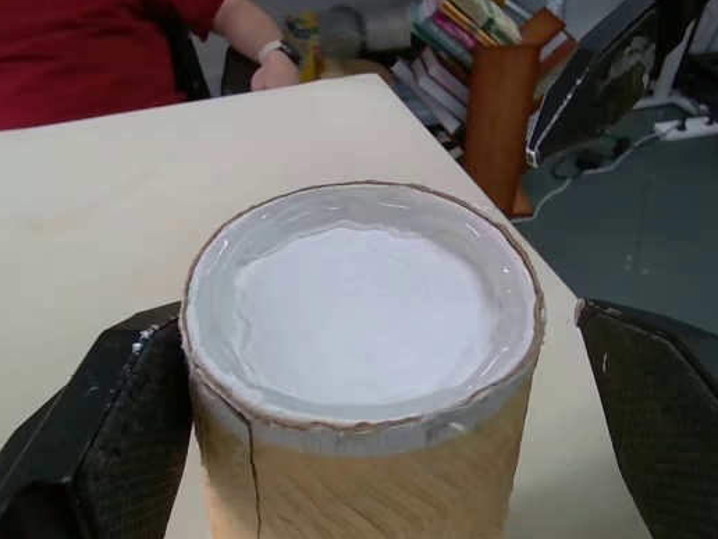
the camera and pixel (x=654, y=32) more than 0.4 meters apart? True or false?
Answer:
False
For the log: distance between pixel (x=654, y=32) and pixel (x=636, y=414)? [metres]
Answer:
0.135 meters
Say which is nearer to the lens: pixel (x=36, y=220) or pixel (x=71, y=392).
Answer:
Pixel (x=71, y=392)
